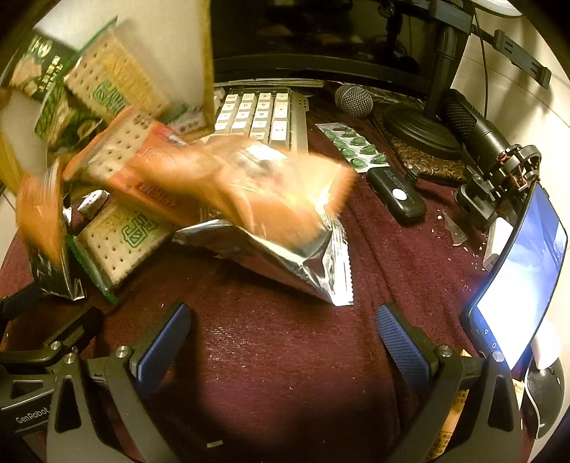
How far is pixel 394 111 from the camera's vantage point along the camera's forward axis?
21.1cm

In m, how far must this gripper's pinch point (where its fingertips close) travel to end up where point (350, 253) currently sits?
0.049

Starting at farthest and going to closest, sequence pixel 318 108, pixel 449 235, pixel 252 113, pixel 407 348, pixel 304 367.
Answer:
pixel 318 108, pixel 252 113, pixel 449 235, pixel 304 367, pixel 407 348

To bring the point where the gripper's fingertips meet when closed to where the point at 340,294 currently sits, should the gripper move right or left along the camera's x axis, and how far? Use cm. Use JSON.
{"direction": "right", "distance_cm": 3.0}

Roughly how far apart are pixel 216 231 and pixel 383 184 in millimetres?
131

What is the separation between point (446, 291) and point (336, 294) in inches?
3.17

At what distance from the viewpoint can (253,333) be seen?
0.106 m

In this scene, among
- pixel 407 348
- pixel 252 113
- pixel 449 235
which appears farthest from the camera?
pixel 252 113

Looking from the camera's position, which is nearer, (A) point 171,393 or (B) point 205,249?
(A) point 171,393

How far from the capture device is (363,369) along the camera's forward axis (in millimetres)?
92

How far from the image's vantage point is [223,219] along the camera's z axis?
0.314 ft

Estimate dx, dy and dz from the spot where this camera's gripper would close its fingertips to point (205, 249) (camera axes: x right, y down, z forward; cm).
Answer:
(-5.2, -3.0, 0.6)

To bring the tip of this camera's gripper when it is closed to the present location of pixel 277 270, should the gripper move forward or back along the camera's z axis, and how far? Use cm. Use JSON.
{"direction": "back", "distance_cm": 2.7}

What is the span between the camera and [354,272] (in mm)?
125

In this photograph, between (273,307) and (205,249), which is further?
(205,249)

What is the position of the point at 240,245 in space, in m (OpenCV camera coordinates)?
(-0.021, 0.003, 0.101)

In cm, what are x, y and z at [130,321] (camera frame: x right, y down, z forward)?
(-9.6, 5.1, 10.4)

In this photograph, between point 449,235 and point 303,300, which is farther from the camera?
point 449,235

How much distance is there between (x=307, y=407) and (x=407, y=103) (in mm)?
384

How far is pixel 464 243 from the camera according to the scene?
0.444 ft

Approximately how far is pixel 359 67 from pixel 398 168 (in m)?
0.161

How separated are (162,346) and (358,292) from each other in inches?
4.12

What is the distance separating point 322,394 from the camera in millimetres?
86

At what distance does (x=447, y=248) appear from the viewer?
134 mm

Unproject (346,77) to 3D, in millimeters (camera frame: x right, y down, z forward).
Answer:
(84, -220, 229)

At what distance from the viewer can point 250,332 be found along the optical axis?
106 millimetres

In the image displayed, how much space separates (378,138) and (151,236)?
0.241m
